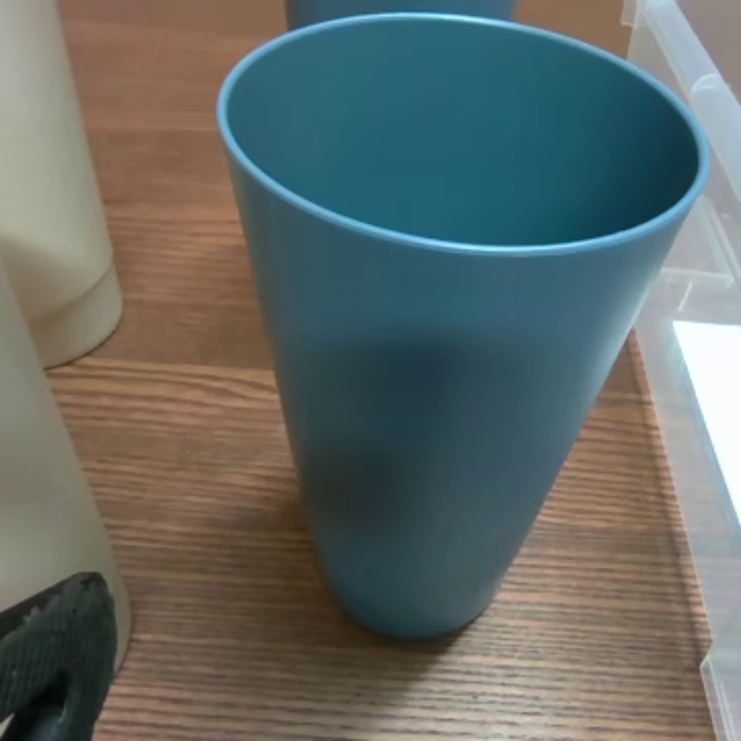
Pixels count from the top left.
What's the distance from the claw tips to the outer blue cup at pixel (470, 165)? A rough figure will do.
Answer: 11 cm
